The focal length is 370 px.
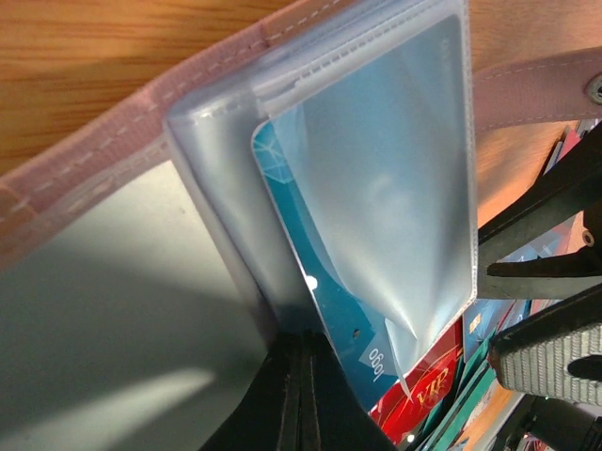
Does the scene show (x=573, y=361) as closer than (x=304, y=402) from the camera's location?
No

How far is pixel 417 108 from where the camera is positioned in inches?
2.78

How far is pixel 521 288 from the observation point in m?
0.13

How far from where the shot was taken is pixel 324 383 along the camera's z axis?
0.07 m

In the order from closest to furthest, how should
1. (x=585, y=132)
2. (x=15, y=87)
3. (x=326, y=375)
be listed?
1. (x=15, y=87)
2. (x=326, y=375)
3. (x=585, y=132)

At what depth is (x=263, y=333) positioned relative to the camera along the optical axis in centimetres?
7.9

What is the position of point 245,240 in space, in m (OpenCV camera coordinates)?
(-0.009, 0.003, 0.061)

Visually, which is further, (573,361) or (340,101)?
(573,361)

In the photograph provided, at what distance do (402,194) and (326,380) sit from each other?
4.0 cm

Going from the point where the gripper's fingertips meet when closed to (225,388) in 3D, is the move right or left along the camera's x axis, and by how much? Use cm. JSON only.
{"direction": "left", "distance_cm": 1.7}

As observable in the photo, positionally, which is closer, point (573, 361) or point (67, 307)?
point (67, 307)

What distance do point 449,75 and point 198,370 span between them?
77 millimetres

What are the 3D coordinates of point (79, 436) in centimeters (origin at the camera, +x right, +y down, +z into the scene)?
(-3.8, 3.8, 6.4)

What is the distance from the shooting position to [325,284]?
0.07 metres

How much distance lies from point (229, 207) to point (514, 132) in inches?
5.58

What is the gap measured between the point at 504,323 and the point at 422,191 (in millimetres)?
198

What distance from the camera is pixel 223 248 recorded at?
0.06 m

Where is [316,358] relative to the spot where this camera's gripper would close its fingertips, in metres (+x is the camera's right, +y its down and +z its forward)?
(0.003, -0.006, -0.019)

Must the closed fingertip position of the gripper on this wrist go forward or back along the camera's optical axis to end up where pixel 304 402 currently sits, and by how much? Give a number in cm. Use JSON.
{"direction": "back", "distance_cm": 3.2}

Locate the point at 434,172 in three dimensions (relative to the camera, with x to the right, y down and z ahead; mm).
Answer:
(30, -11, 80)

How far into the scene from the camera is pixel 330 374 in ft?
0.23

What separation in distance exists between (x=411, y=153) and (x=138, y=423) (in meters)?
0.08

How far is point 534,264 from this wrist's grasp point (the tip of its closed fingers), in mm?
95

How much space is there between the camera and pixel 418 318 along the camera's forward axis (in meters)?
0.10

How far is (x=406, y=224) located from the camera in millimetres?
81

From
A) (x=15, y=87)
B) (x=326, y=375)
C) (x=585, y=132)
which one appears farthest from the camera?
(x=585, y=132)
